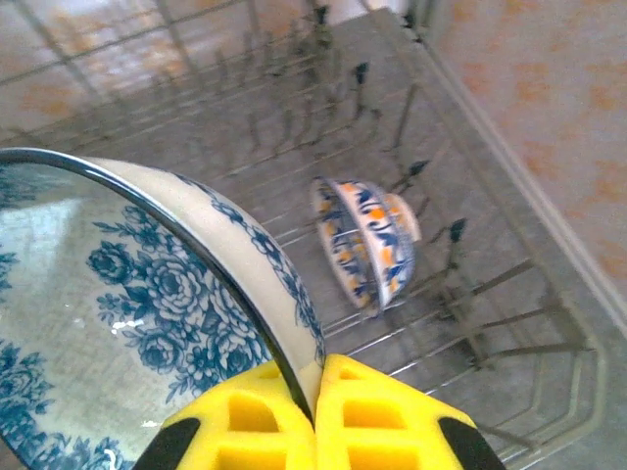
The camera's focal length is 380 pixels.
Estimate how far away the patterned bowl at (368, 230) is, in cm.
28.0
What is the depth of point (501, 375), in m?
0.352
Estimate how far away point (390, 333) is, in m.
0.367
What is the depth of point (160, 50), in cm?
44.6
